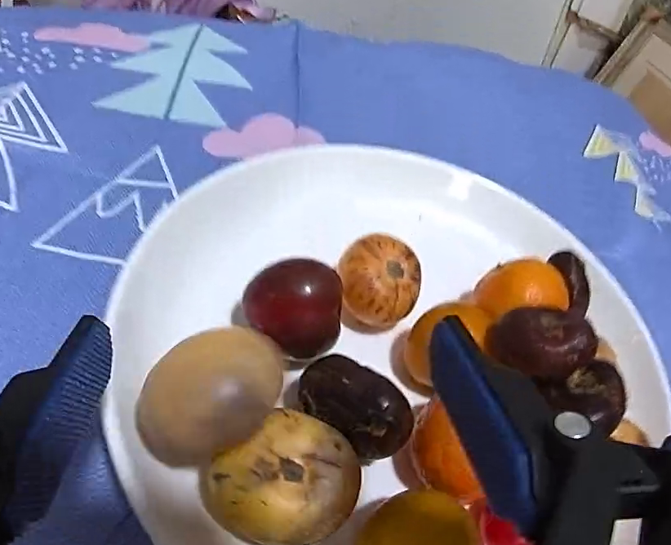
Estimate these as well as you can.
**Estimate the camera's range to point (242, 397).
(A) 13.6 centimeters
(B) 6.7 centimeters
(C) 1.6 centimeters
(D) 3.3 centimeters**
A

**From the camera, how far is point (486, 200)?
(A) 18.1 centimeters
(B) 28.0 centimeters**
B

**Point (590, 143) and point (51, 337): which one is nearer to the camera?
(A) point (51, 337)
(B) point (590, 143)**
A

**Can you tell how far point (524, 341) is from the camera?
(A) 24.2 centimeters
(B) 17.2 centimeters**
B

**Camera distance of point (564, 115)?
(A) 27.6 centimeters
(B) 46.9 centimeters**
B

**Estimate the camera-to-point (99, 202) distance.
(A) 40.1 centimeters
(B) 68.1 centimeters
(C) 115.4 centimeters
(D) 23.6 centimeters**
D

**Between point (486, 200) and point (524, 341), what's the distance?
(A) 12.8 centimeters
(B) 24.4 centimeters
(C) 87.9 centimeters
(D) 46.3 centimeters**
A

